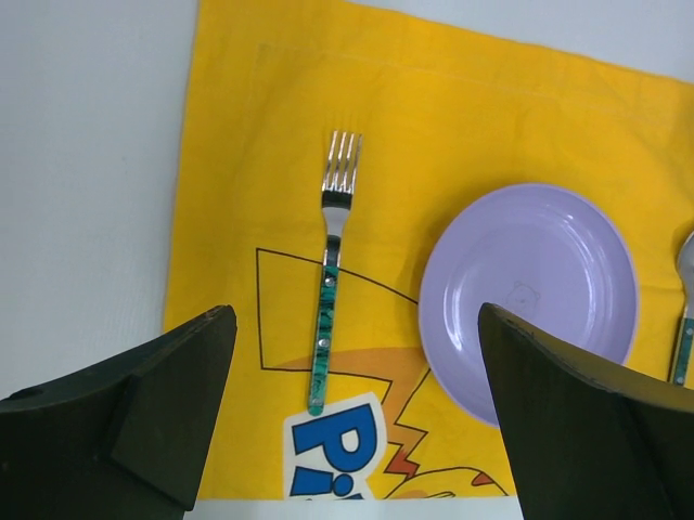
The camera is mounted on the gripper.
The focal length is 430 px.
Query: Let me know whether point (287,301) is farther from the camera than 70 centimetres.
a) Yes
b) No
Result: b)
Query: Let me know whether point (605,439) is farther from the camera than 20 centimetres.
a) Yes
b) No
Result: b)
Query: Let me know whether point (660,192) is farther from the camera than 50 centimetres.
a) Yes
b) No
Result: b)
Query: Let me know whether point (588,128) is farther from the camera than 60 centimetres.
a) Yes
b) No
Result: b)
Query: Let me know whether point (78,159) is farther from the camera than 20 centimetres.
a) Yes
b) No
Result: a)
